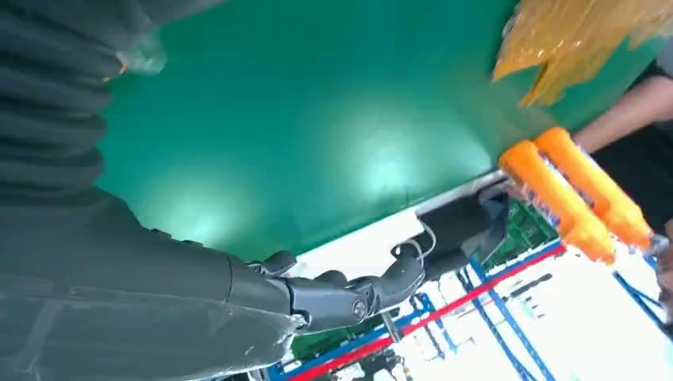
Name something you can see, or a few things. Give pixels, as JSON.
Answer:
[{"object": "mat", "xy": [317, 118]}]

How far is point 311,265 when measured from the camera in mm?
812

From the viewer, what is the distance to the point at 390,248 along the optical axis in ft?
3.134

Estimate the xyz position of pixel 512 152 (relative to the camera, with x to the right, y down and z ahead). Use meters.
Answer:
(0.372, -0.087, 0.724)

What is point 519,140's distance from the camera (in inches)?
28.01

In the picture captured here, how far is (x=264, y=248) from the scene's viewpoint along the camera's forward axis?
0.648m

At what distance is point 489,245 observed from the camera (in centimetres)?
100.0

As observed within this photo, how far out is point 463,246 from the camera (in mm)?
899

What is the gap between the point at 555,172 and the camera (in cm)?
68.9

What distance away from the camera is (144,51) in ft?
0.728
